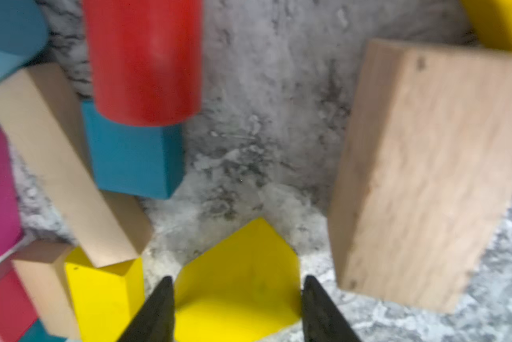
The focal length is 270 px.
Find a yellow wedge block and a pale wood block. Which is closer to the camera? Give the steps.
Yellow wedge block: pixel (108, 289), depth ~ 11.5 cm
Pale wood block: pixel (452, 114), depth ~ 5.0 cm
Depths: 5.0 < 11.5
Closer to the camera: pale wood block
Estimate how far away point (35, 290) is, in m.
0.130
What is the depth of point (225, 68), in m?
0.083
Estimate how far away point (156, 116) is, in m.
0.067
